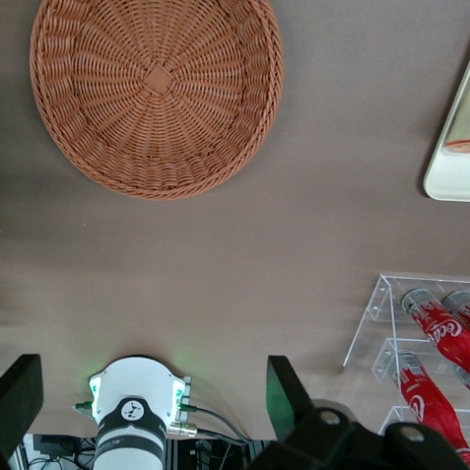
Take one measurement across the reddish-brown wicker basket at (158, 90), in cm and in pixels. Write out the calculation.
Real size ≈ 28.9 cm
Edges: (35, 98), (279, 98)
Size in the image = 279 - 35 = 244 px
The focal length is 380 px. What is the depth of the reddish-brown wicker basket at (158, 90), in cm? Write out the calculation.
Depth = focal length × real size / size in the image = 380 × 28.9 / 244 = 45.0 cm
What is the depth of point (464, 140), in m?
0.503
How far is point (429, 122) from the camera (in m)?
0.525
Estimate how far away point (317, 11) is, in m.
0.458
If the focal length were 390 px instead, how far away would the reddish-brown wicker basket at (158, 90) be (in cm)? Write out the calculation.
Depth = focal length × real size / size in the image = 390 × 28.9 / 244 = 46.2 cm
